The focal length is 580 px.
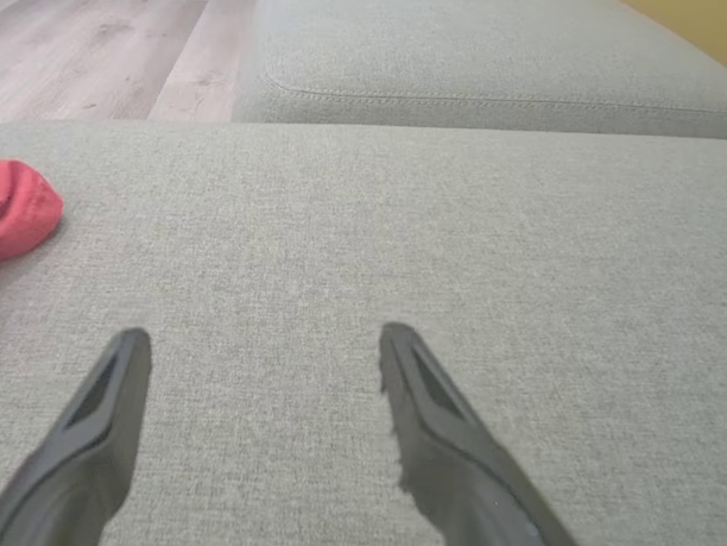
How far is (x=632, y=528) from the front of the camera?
0.18 metres

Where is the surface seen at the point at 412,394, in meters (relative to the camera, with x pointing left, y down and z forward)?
(-0.007, 0.018, 0.088)

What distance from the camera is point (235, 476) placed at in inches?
7.05

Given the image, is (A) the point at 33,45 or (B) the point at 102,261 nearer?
(B) the point at 102,261

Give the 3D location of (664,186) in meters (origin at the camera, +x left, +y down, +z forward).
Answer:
(-0.169, -0.049, 0.361)

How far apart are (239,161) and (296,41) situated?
0.36 meters

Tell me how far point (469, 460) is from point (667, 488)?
15.1 cm

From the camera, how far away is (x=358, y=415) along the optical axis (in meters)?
0.20

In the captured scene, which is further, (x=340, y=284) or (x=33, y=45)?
(x=33, y=45)

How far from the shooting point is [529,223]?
312 mm

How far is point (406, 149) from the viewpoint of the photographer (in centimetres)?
39.1

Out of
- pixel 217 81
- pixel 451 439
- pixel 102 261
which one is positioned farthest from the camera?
pixel 217 81

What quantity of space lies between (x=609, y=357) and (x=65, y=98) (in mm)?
1450

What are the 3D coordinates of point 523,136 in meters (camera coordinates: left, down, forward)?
(-0.108, -0.094, 0.428)

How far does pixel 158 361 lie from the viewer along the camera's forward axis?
0.692ft

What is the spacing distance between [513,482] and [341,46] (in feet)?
2.02

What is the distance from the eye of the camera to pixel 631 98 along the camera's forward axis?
0.62 m

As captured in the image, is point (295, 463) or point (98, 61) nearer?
point (295, 463)

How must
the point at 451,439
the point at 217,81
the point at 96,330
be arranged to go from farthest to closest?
the point at 217,81 → the point at 96,330 → the point at 451,439

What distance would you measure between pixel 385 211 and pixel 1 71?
1589 mm

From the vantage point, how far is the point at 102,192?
0.31 metres

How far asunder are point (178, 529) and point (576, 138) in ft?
1.24

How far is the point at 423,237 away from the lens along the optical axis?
29.2cm
